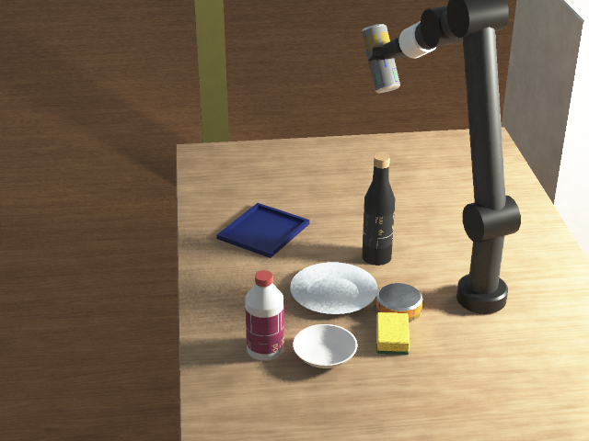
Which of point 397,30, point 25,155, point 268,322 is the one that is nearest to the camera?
point 268,322

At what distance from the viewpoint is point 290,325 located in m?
1.81

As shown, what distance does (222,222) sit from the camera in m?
2.10

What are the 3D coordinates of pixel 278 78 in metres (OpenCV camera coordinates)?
(-0.074, -0.656, 4.547)

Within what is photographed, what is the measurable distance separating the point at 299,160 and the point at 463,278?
0.61m

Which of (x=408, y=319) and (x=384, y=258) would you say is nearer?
(x=408, y=319)

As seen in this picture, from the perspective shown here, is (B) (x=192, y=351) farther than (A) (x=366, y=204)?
No

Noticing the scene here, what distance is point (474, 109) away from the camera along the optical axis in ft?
5.57

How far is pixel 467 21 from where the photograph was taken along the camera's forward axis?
5.359 ft

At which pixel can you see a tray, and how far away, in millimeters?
(263, 230), 2074 millimeters

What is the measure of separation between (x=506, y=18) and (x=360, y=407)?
69.5 centimetres

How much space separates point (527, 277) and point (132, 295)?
1555 mm

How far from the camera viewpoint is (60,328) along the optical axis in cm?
299.6

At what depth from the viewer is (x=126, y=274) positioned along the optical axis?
127.38 inches

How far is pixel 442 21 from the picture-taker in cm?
177.3

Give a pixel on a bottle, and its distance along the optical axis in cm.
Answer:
(264, 319), 167.5 cm

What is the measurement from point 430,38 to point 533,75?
106.7 centimetres

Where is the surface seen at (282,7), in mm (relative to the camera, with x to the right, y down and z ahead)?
(-62, -1152, 5329)

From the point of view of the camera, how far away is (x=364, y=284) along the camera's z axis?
189.7cm
